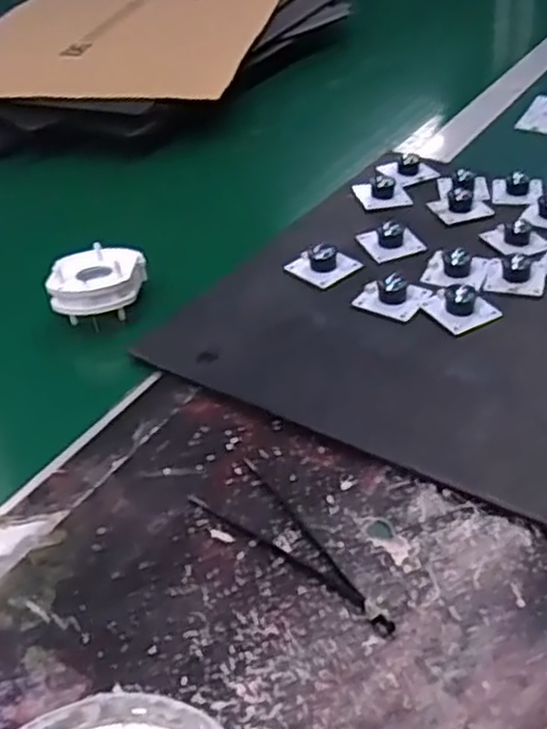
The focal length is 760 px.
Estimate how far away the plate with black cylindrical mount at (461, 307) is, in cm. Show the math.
Edge pixels: (420, 308), (502, 315)
True size ≈ 5.7 cm
Apparent size = √((502 - 420)² + (315 - 308)²) = 82 px
Depth = focal length × true size / apparent size = 760 × 5.7 / 82 = 52.8 cm
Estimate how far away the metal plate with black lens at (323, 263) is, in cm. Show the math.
Edge pixels: (283, 269), (363, 265)
True size ≈ 6.0 cm
Apparent size = √((363 - 283)² + (269 - 265)²) = 80 px
Depth = focal length × true size / apparent size = 760 × 6.0 / 80 = 57.0 cm
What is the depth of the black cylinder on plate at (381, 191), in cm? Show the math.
Edge pixels: (352, 186), (412, 203)
True size ≈ 5.5 cm
Apparent size = √((412 - 352)² + (203 - 186)²) = 62 px
Depth = focal length × true size / apparent size = 760 × 5.5 / 62 = 67.4 cm
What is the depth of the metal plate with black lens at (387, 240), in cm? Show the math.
Edge pixels: (355, 237), (426, 249)
True size ≈ 5.7 cm
Apparent size = √((426 - 355)² + (249 - 237)²) = 72 px
Depth = focal length × true size / apparent size = 760 × 5.7 / 72 = 60.2 cm
